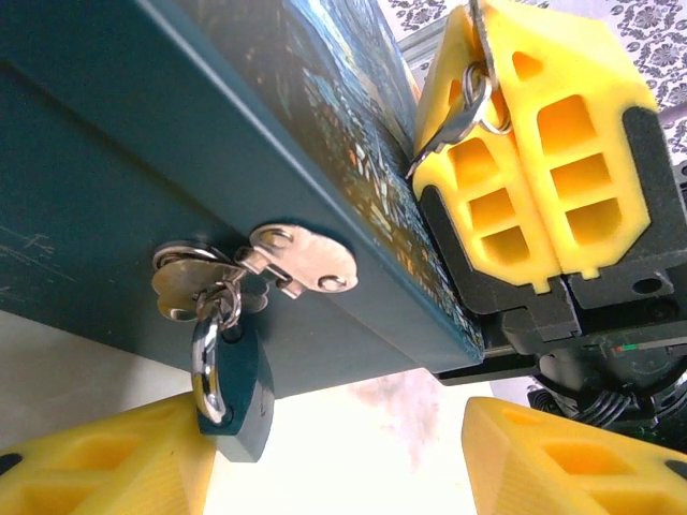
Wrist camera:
How much depth separates the padlock at (235, 392) from the surface at (661, 412), in cm? Answer: 6.0 centimeters
How much depth separates the tin at (130, 140) from the key at (463, 120), in cm? Answer: 3.8 centimeters
In terms of distance from the camera, does the surface at (423, 472) exceed the surface at (459, 94)? Reply YES or NO. Answer: YES
Tell me how far into the scene the metal hasp at (295, 258) sits, measured from the camera. (Unit: cm) Answer: 6.7 centimeters
I'm wondering how far the metal hasp at (295, 258) is from the padlock at (235, 392). (Unit: cm) Answer: 3.5 centimeters
What's the distance to the surface at (162, 199) from the camera position, in cm? Answer: 6.1 centimeters
Estimate depth: the surface at (668, 206). (Unit: cm) Answer: 8.5 centimeters
From the camera, how far is the surface at (668, 190), in cm? Answer: 8.3 centimeters
